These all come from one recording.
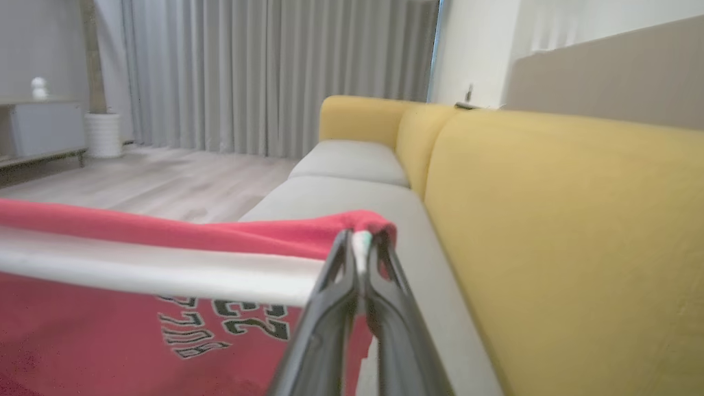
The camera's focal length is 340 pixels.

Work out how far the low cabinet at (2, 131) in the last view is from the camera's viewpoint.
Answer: 197 cm
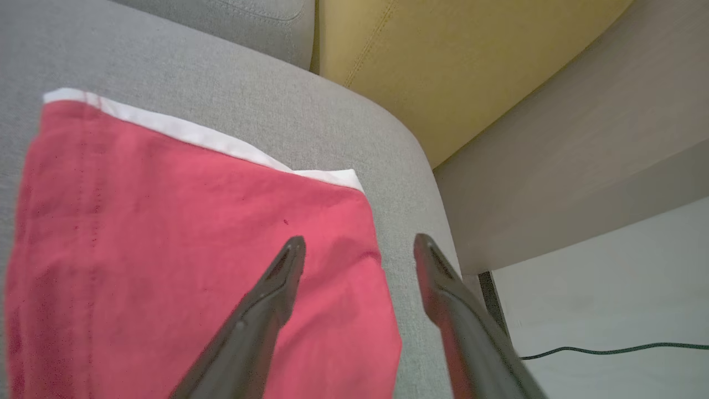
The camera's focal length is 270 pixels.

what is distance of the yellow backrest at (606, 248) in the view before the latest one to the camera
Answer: 36 cm
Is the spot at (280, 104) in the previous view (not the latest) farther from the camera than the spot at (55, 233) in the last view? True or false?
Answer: true
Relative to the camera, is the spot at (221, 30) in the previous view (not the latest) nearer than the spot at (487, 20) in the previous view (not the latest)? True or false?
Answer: false
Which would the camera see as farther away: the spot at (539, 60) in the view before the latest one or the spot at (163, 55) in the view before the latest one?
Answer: the spot at (163, 55) in the view before the latest one
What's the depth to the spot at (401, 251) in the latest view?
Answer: 24 cm
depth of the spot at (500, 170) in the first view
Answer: 68 cm
